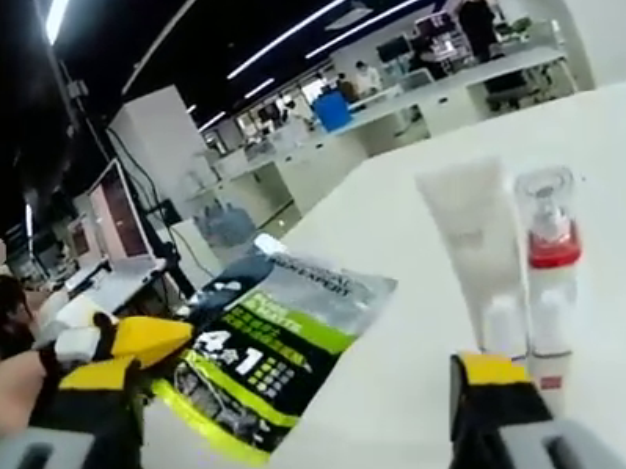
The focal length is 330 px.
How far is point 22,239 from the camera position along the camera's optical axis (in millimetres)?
3544

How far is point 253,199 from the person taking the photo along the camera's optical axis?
12.802 feet

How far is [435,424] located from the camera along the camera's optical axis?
0.226 meters

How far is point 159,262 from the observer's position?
0.638m

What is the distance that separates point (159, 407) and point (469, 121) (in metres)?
2.320

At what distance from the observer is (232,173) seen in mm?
3765

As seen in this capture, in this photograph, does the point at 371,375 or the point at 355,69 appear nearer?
the point at 371,375

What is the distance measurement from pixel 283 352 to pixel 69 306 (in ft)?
0.629

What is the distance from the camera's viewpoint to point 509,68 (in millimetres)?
1822

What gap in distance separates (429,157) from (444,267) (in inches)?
21.76

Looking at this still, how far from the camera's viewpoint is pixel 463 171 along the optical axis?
18.0cm

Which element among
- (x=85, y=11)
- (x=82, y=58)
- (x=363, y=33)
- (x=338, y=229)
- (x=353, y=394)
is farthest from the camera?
(x=363, y=33)

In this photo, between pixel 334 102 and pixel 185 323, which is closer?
pixel 185 323

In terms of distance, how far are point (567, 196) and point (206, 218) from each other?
4.073 meters

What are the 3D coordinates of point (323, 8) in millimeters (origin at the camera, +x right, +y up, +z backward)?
(203, 3255, -3951)

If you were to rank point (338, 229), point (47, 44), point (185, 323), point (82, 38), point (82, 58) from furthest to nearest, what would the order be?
point (82, 58) → point (82, 38) → point (338, 229) → point (47, 44) → point (185, 323)

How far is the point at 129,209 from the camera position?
24.21 inches

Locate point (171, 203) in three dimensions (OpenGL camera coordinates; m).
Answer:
(-1.914, 0.412, -4.171)

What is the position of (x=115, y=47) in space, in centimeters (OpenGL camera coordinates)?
(-213.2, 200.9, -266.9)

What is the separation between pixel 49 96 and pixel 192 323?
57.2 centimetres

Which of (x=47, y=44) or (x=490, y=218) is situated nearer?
(x=490, y=218)

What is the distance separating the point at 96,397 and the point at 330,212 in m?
0.810

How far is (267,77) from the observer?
519.7 centimetres
